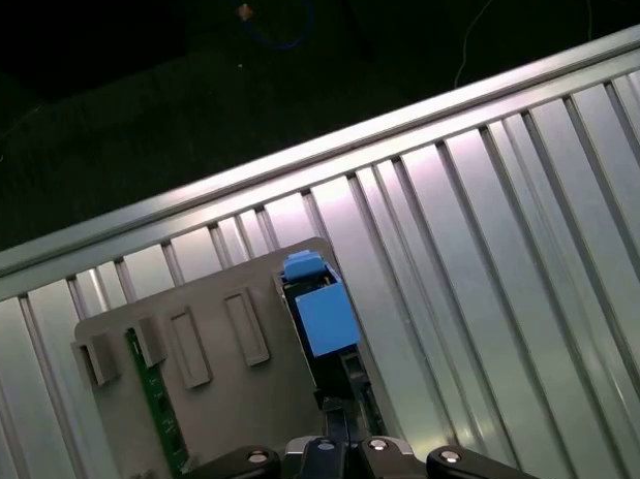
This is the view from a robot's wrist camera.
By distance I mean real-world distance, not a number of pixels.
Can you measure pixel (615,219) to pixel (44,110)?
1.362 m

Can you measure pixel (321,186) to pixel (537,48)?
1.240 m

Can you measure pixel (395,393) to pixel (232,158)?
0.967 m

